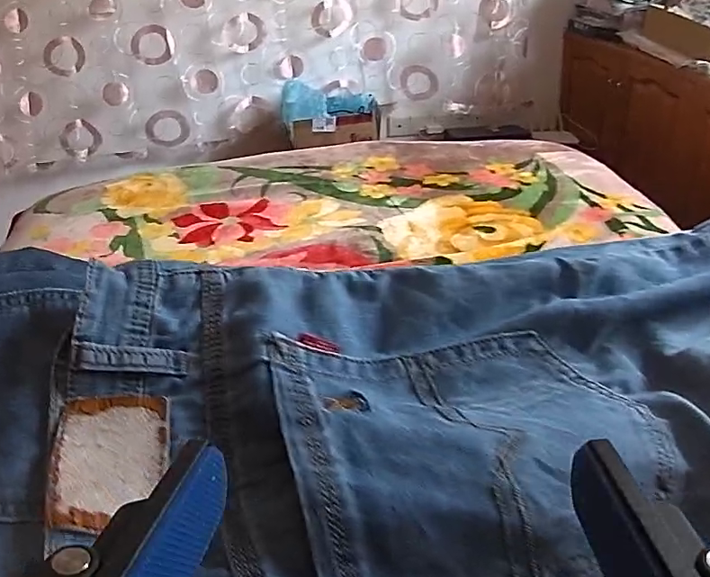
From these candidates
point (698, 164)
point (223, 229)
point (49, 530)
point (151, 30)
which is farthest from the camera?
point (151, 30)

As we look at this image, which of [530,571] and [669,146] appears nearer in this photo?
[530,571]

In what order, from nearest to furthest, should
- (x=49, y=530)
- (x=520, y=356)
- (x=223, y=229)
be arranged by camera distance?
(x=49, y=530), (x=520, y=356), (x=223, y=229)

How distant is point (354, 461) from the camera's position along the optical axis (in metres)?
0.202

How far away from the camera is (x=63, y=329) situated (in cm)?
26.9

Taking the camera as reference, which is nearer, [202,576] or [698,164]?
[202,576]

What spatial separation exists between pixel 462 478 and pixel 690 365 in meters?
0.146

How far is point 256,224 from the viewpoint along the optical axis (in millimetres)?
1052

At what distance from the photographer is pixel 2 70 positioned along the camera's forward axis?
1528 mm

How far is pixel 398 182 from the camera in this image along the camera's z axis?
47.00 inches

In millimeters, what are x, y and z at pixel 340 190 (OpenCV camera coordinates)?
(-31, -206, 1158)

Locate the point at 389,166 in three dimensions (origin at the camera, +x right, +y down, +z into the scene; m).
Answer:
(0.077, -0.283, 1.265)

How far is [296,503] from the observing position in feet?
0.650

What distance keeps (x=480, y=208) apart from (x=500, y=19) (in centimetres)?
112.8

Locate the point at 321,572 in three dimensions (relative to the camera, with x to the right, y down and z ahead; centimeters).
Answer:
(-1.3, 9.9, 17.6)

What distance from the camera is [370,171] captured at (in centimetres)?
124.4

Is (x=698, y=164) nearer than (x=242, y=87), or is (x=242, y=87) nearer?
(x=698, y=164)

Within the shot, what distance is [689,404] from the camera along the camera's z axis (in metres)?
0.223

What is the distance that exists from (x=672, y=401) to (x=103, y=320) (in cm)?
27.6

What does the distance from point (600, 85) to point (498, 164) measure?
862 mm

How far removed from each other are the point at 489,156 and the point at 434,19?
0.783 m

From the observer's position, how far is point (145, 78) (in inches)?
66.65

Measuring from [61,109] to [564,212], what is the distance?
5.348 feet
